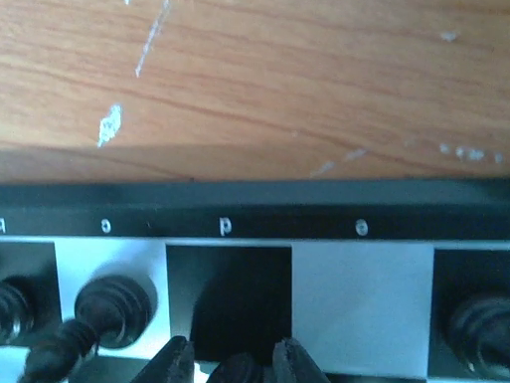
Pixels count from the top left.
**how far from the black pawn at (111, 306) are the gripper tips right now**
3.3 centimeters

